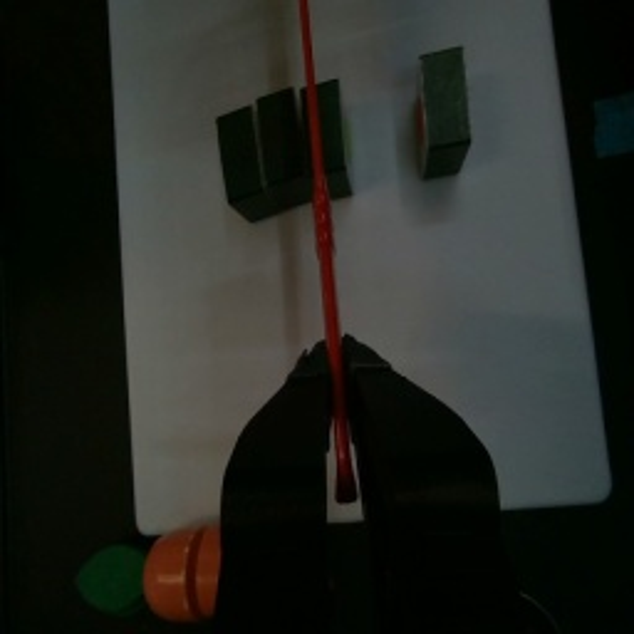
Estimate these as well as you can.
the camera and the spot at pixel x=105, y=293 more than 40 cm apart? no
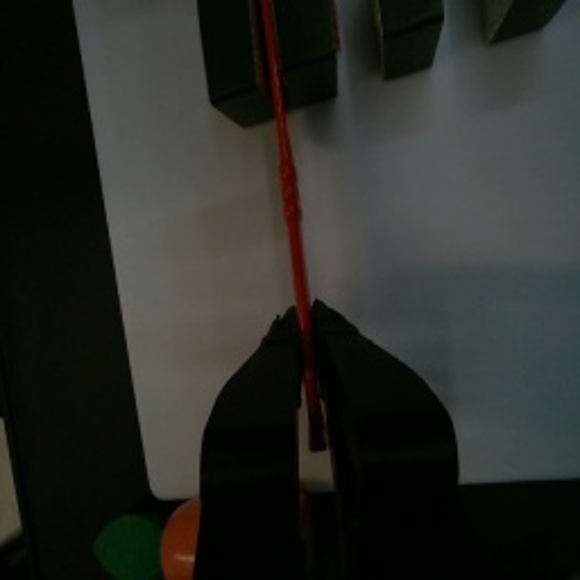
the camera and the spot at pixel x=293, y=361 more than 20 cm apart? no
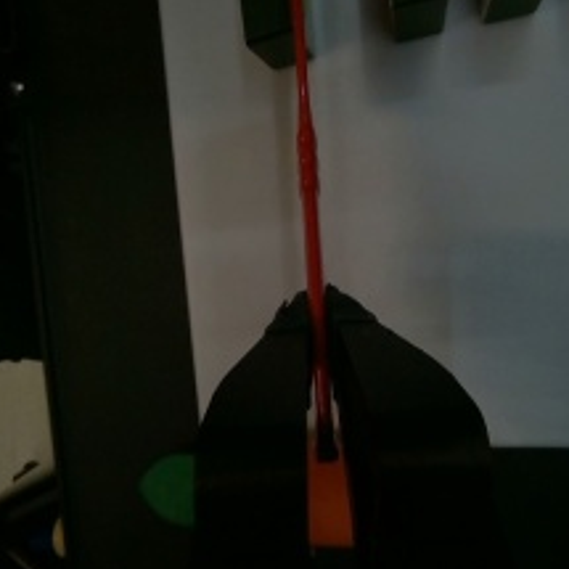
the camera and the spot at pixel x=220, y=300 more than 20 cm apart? yes
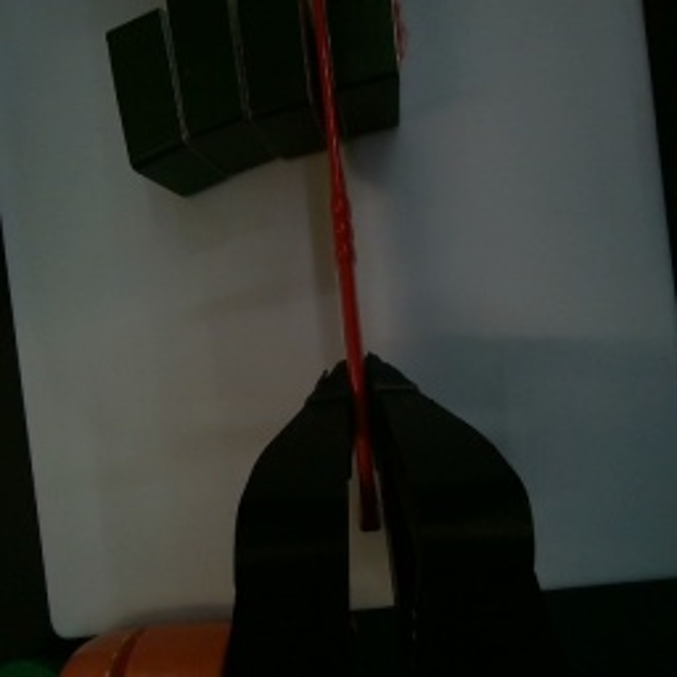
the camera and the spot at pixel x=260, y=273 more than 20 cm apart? no
